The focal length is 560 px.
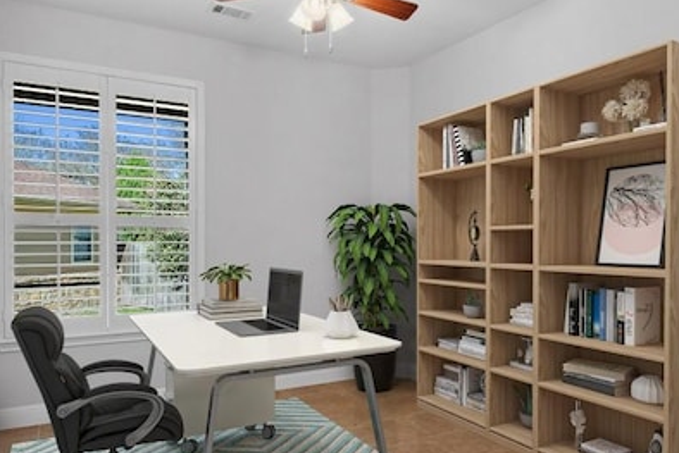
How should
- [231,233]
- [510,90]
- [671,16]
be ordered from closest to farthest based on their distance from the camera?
[671,16] → [510,90] → [231,233]

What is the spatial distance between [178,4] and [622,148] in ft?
10.1

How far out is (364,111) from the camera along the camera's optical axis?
5338mm

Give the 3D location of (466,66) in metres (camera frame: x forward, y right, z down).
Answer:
(4.47, 1.02, -1.27)

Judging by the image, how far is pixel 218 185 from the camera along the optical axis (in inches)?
187

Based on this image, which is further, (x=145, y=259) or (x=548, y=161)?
(x=145, y=259)

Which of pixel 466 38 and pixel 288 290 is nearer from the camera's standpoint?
pixel 288 290

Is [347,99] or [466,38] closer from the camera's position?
[466,38]

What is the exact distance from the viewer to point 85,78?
4.35 m

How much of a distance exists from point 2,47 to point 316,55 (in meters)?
2.25

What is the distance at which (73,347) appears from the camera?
4.27 metres

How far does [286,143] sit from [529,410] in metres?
2.97

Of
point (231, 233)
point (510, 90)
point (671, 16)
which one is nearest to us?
point (671, 16)

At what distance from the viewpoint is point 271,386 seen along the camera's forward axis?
142 inches

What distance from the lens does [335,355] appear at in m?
2.38

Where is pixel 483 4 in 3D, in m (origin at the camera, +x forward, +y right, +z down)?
(3.83, 0.99, -1.51)

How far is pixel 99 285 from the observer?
4.35 metres

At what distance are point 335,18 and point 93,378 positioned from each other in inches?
122

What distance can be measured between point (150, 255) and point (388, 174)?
7.02 feet

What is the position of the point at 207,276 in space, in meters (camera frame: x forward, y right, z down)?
(3.73, -0.82, 0.33)

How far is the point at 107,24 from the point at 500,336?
3.59m

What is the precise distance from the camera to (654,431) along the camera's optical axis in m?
2.74

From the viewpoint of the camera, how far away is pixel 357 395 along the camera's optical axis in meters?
4.58
